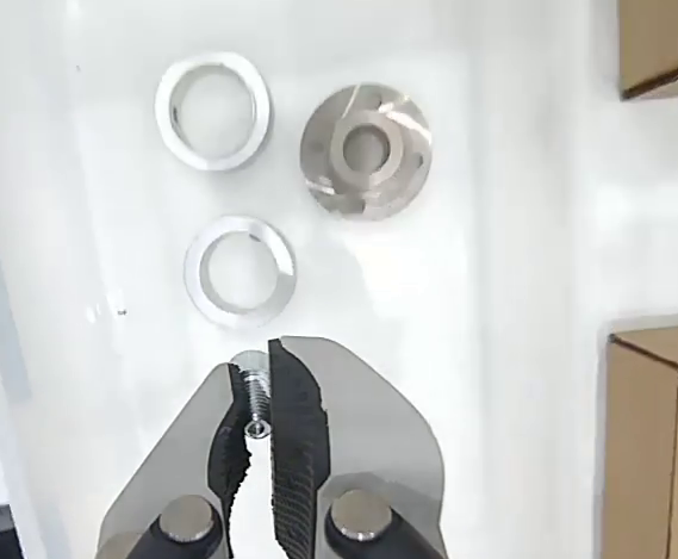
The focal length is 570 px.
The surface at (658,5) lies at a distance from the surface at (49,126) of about 24.8 centimeters.
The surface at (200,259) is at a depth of 25.9 centimeters.
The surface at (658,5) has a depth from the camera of 21.2 centimeters.
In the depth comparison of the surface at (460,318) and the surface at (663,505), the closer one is the surface at (663,505).
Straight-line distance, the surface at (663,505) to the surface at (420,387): 11.2 centimeters.
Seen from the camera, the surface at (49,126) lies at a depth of 26.4 centimeters.
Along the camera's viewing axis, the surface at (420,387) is 27.2 centimeters out.
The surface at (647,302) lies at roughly 26.5 centimeters from the camera.
